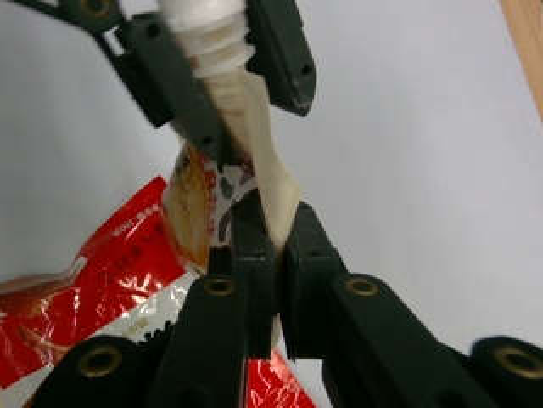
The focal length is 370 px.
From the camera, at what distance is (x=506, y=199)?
35.6 centimetres

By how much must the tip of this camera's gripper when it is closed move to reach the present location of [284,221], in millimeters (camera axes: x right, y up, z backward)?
(5, 2, 24)

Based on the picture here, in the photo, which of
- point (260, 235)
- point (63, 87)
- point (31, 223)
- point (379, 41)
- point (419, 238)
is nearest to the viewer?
point (260, 235)

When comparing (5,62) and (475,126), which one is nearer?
(5,62)

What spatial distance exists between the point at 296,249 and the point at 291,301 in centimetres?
1.2

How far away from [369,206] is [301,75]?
9.10 inches

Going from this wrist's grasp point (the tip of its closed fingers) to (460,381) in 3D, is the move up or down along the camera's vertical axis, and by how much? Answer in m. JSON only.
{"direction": "down", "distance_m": 0.016}

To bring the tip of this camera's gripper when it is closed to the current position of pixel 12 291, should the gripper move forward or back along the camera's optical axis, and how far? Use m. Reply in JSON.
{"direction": "forward", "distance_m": 0.103}

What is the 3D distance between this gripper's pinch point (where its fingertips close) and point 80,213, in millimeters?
190

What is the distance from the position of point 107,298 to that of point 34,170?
0.11 m

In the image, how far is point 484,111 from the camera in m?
0.37

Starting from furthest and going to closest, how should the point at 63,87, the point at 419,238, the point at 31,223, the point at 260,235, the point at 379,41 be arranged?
the point at 379,41
the point at 419,238
the point at 63,87
the point at 31,223
the point at 260,235

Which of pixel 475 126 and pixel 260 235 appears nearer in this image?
pixel 260 235

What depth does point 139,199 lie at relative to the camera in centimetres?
25.3

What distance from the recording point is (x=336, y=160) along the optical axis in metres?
0.32

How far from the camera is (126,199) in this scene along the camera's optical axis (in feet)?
0.85

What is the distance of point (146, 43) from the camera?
2.92 inches

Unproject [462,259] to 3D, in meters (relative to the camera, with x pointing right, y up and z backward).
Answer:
(0.162, -0.047, -0.331)

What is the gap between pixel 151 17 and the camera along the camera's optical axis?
0.07 meters

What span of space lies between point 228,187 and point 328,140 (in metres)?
0.22

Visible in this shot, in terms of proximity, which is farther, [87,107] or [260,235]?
[87,107]

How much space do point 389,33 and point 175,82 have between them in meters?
0.33

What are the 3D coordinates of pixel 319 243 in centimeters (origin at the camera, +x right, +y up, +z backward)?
(1.0, -0.9, -8.2)

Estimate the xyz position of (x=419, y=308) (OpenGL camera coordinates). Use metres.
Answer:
(0.120, -0.085, -0.311)

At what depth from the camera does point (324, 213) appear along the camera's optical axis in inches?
11.93

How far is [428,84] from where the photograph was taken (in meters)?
0.36

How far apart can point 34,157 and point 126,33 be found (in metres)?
0.22
